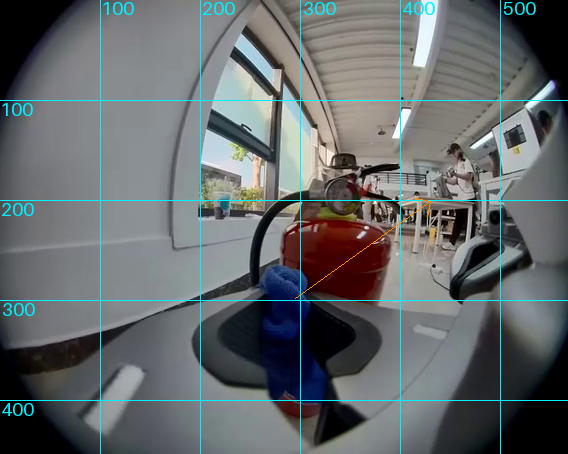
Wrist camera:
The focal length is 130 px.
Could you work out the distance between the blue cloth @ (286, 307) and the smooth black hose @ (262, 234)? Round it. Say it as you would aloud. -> ten centimetres
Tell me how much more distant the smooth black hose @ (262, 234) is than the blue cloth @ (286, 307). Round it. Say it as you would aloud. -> eight centimetres
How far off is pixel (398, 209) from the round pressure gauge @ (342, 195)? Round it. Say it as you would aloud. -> ten centimetres
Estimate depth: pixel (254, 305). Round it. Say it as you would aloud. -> seven centimetres
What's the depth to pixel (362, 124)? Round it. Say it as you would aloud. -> two hundred seventy-four centimetres
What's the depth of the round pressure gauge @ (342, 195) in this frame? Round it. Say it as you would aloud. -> thirteen centimetres
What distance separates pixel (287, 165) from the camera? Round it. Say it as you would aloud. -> one hundred seventy-eight centimetres
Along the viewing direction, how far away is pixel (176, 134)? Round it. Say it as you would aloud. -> thirty-four centimetres
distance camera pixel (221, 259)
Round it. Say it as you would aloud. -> fifty-four centimetres
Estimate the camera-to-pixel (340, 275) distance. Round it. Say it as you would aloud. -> ten centimetres
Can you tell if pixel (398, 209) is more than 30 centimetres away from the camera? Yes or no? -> no
